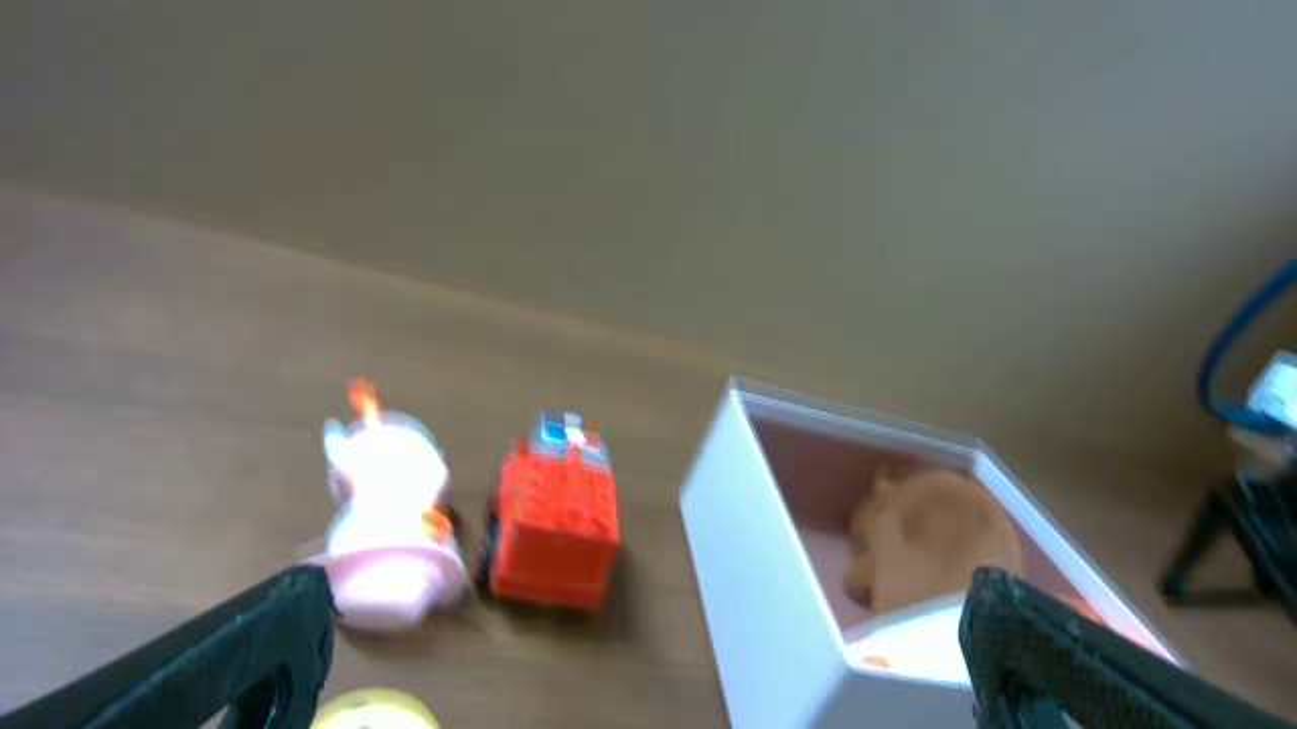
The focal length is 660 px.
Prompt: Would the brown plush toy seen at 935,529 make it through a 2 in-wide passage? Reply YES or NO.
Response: NO

